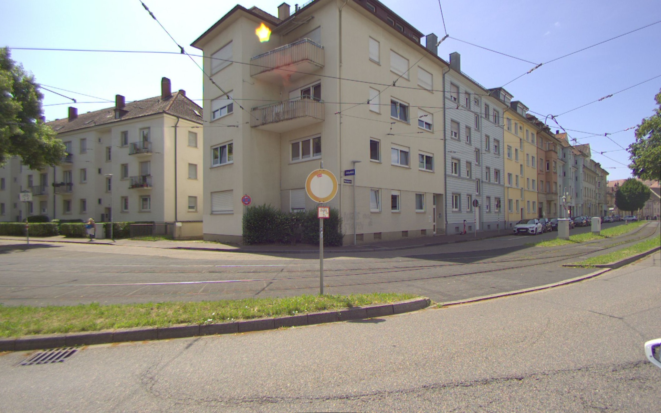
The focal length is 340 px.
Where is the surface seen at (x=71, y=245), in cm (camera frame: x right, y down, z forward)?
(-1434, 191, 1855)

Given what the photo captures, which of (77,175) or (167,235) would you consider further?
(77,175)

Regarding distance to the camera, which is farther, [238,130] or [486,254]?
[238,130]

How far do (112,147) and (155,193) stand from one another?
729 cm

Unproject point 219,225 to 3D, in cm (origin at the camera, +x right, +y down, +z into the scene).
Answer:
(-731, 104, 2183)

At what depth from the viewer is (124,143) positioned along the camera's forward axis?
30991 mm

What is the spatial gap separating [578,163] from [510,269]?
76679 mm

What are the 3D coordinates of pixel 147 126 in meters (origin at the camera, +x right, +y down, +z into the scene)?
(-16.34, -7.01, 29.82)

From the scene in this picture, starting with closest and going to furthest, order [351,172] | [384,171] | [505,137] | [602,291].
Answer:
[602,291]
[351,172]
[384,171]
[505,137]

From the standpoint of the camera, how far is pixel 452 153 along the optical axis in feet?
95.4

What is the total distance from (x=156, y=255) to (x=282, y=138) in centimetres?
1125

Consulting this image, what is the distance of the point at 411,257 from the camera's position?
12.8 m

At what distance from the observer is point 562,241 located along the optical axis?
19.7 meters

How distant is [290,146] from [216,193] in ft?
19.0

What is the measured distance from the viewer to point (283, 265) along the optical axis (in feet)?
35.8

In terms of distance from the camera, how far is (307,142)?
2407cm

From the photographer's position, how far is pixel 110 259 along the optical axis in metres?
12.2

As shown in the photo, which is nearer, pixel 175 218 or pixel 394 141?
pixel 394 141

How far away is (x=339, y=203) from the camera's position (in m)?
18.7

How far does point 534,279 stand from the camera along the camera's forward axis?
8343mm

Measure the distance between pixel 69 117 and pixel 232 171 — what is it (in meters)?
32.6

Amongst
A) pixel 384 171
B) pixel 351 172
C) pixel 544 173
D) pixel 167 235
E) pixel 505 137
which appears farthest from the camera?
pixel 544 173

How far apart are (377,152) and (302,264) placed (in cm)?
1228
